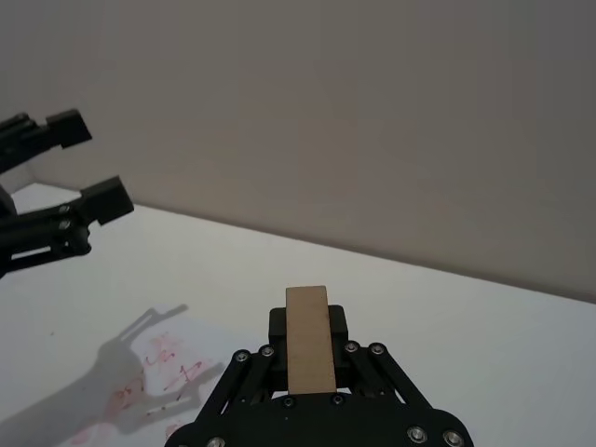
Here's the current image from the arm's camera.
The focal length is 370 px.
Q: Pixel (190, 313) and pixel (581, 104): which is further from the camera?
A: pixel (190, 313)
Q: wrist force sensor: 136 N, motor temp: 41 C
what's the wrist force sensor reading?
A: The wrist force sensor reads 136 N.
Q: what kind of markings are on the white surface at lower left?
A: red scribbles and smudges
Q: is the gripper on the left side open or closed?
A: It's open, with a clear gap between its two fingers.
Q: The point at (310, 352) vs pixel (420, 293), which is nearer the lens?
A: the point at (310, 352)
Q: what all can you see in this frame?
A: A black gripper with a tan block, another black gripper at the left, a white surface with red marks, and a plain wall.
Q: What distance separates the point at (310, 352) from pixel (581, 104)?
A: 23.9 cm
